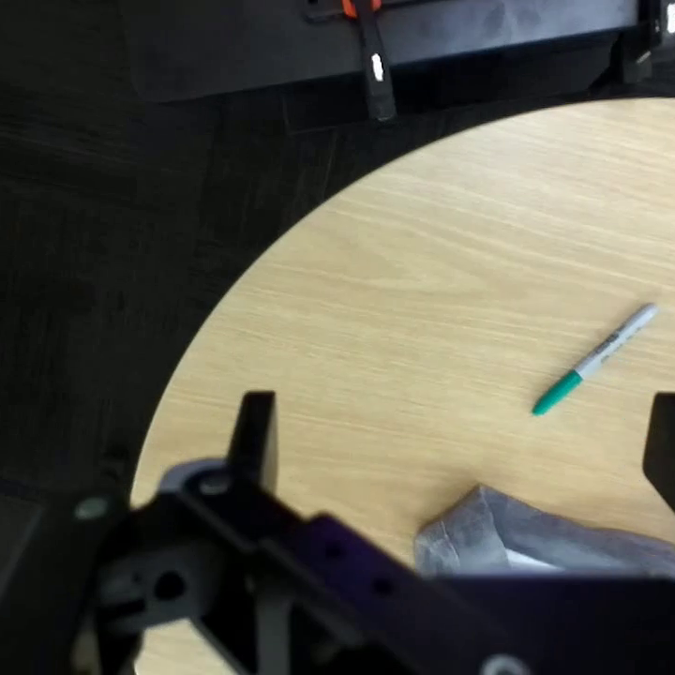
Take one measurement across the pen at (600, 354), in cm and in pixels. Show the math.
Real span ≈ 13.6 cm
Edges: (534, 413), (656, 305)
Apparent span = sqrt((656 - 534)^2 + (413 - 305)^2) = 163 px
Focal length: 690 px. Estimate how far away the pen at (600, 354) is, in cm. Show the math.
Depth = focal length * real span / apparent span = 690 * 13.6 / 163 = 57.6 cm
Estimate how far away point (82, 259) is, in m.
1.408
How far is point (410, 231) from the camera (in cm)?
59.2
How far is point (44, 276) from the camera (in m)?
1.423
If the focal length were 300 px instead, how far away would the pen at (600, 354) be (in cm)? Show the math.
Depth = focal length * real span / apparent span = 300 * 13.6 / 163 = 25.0 cm
